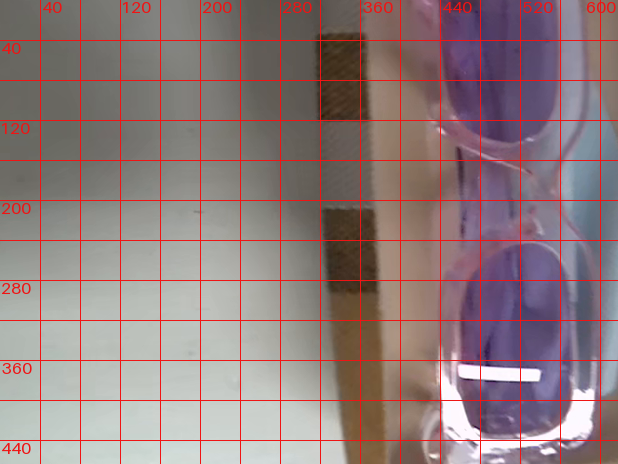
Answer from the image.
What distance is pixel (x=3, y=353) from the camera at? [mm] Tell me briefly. Close to 147mm.
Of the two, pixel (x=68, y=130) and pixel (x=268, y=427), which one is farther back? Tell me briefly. Pixel (x=268, y=427) is the more distant one.
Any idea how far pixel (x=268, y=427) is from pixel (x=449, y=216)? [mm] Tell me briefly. About 75mm, straight-line.
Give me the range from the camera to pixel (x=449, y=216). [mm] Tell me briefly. Its depth is about 150mm.
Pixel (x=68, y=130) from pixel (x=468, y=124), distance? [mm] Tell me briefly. That's roughly 98mm.
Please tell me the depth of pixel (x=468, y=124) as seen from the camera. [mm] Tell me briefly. It's 147mm away.
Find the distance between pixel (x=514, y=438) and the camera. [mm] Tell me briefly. Estimated at 160mm.
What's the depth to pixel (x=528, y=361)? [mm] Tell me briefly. Close to 158mm.
